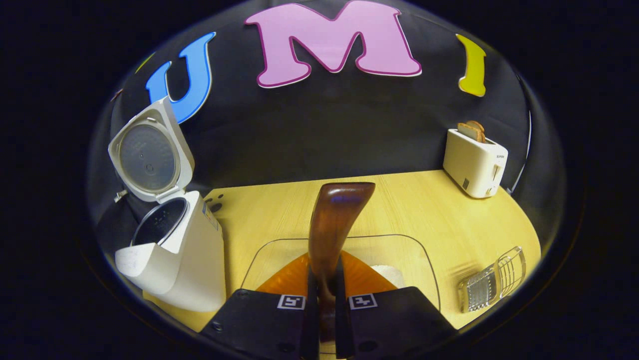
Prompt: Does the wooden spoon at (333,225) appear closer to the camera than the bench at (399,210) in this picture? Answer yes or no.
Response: Yes.

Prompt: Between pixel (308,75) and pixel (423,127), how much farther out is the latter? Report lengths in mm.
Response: Approximately 92 millimetres.

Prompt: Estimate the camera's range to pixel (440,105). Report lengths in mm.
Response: Approximately 283 millimetres.

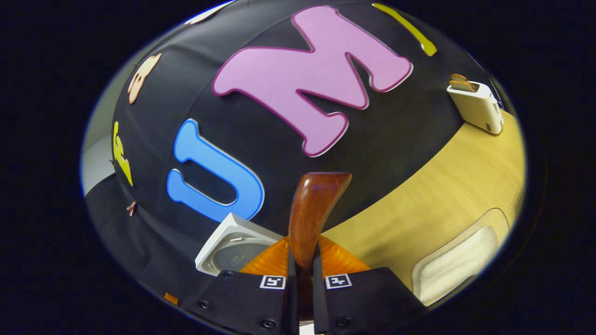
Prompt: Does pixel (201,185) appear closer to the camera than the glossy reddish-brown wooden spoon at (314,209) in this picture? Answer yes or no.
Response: No.

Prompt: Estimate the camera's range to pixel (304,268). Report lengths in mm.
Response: Approximately 89 millimetres.

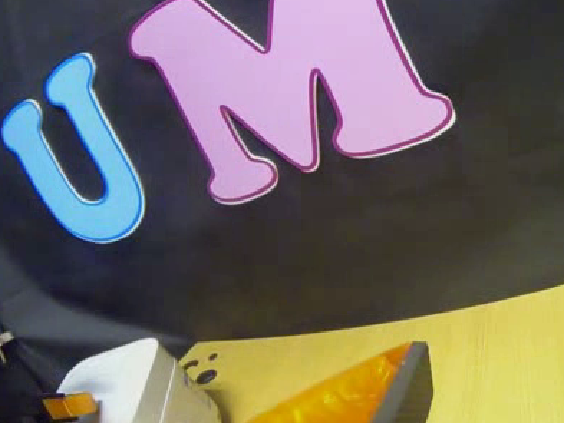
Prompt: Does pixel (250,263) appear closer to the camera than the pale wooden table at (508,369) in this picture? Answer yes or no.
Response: No.

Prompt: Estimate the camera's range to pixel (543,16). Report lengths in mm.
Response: Approximately 382 millimetres.

